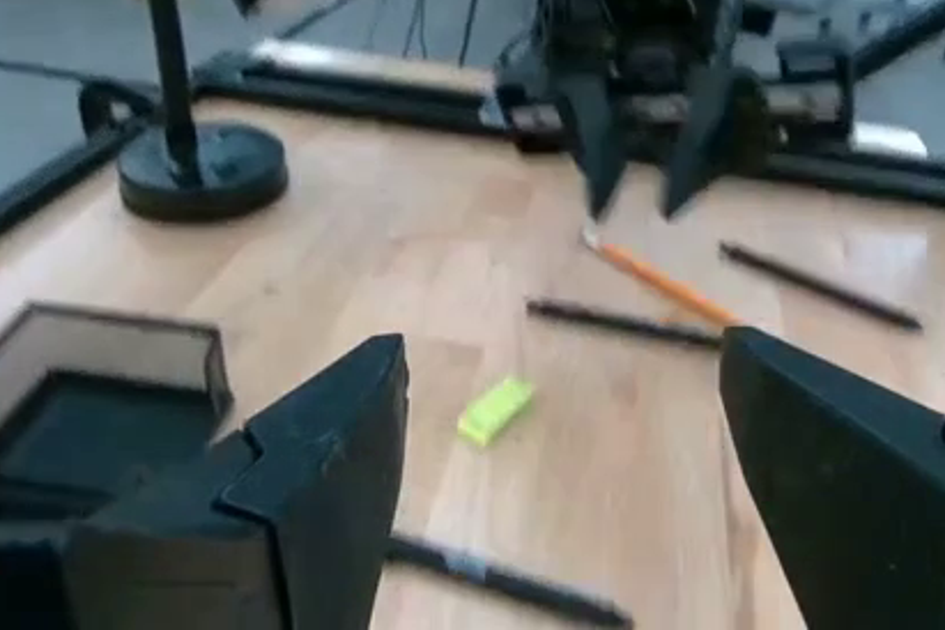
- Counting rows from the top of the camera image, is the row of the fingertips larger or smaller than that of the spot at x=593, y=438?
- Smaller
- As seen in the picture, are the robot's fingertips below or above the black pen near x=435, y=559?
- Above
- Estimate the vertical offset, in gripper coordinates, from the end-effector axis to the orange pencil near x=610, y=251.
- Down 151 mm
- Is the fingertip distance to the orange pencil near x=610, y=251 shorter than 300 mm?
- No
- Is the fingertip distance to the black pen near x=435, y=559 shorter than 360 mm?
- Yes
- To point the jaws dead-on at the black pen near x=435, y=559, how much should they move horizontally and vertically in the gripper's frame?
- Left 35 mm and down 196 mm
